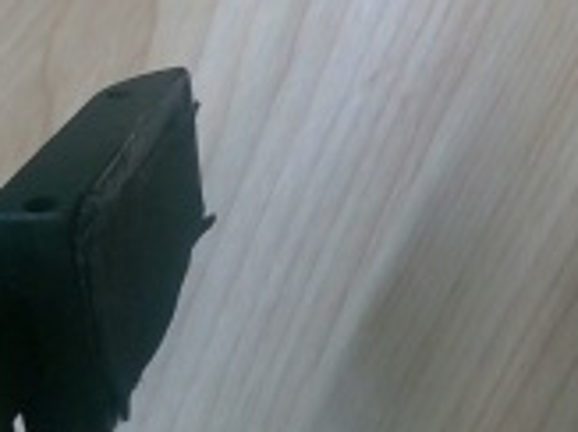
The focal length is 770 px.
range to the spot at pixel (19, 267): 2.8 in
front-most of the spot at pixel (108, 327), the spot at pixel (320, 281): the spot at pixel (108, 327)
deeper object, the spot at pixel (271, 370) vs the spot at pixel (210, 23): the spot at pixel (210, 23)
depth of the spot at pixel (374, 242): 5.3 in
viewer distance to the spot at pixel (533, 132): 5.1 in
